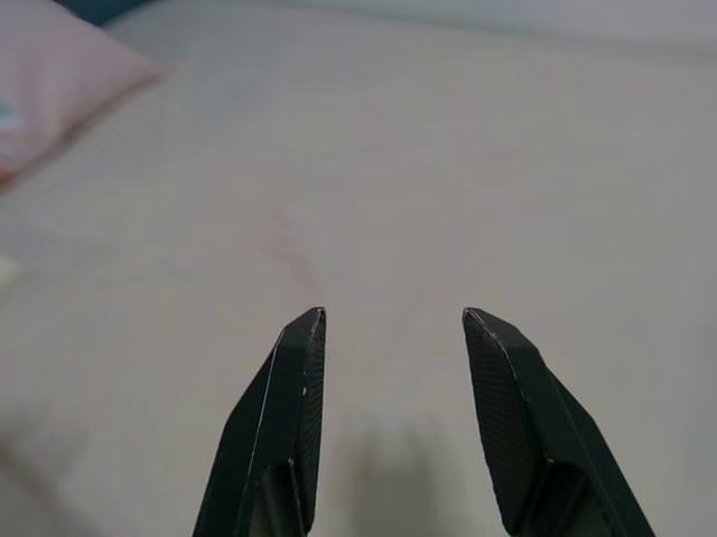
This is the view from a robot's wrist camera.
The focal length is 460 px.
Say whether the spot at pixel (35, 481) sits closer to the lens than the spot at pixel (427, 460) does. no
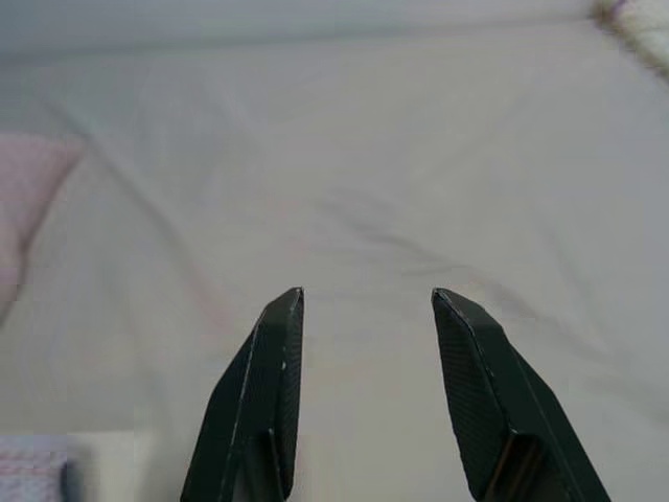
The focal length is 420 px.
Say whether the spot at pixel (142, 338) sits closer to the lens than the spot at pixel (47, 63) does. yes
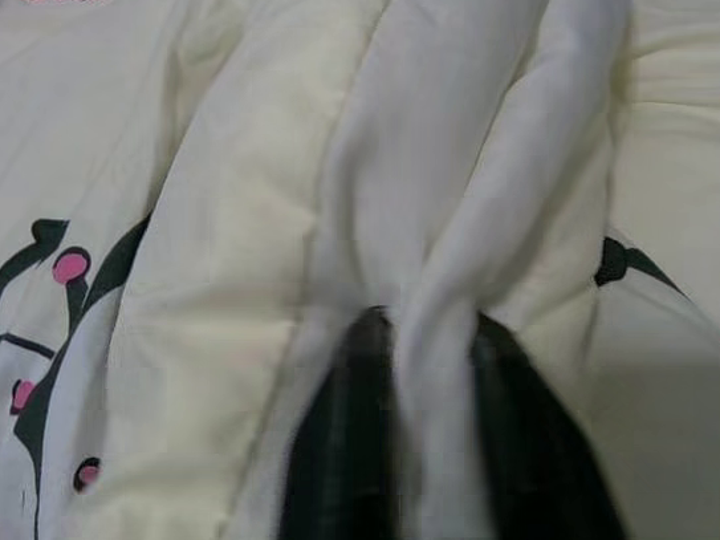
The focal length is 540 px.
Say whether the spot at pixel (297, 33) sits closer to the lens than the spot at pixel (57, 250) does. yes
